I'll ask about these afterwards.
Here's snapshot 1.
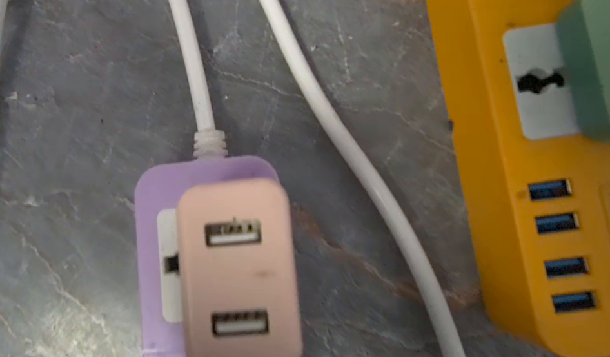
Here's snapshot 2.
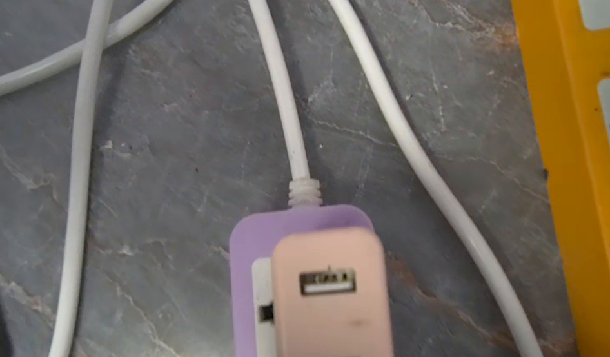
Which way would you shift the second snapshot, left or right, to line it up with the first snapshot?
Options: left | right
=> left
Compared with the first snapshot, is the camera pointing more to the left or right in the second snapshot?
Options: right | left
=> left
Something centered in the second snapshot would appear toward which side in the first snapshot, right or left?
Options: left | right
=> left
